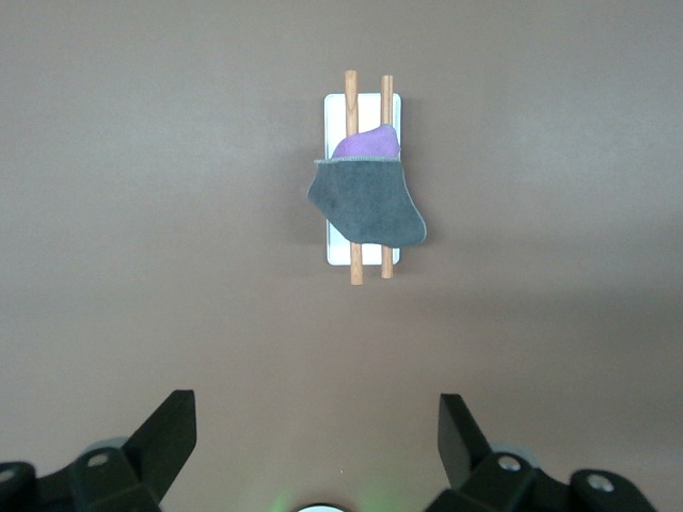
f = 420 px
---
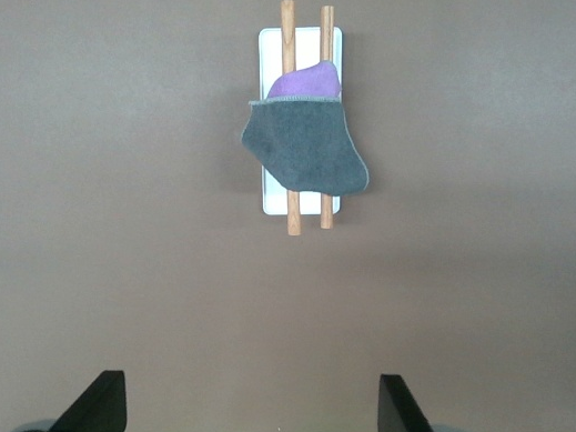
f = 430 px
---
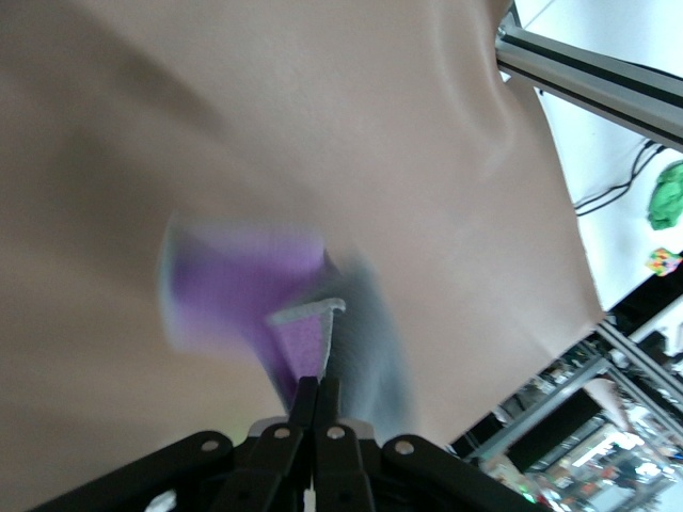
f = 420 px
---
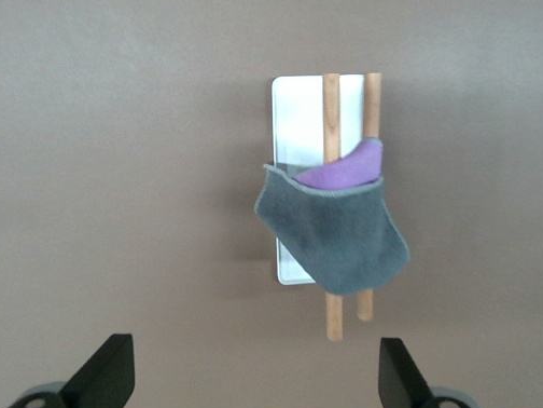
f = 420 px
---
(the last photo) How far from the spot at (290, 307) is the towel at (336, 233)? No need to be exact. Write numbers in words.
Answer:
twenty centimetres
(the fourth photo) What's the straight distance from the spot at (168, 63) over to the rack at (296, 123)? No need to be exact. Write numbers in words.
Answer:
fifteen centimetres
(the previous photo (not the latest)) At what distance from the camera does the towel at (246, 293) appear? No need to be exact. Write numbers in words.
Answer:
twenty-six centimetres
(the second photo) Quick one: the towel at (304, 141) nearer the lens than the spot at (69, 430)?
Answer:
no
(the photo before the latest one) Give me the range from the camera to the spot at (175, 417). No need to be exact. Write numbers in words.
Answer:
seventy-one centimetres
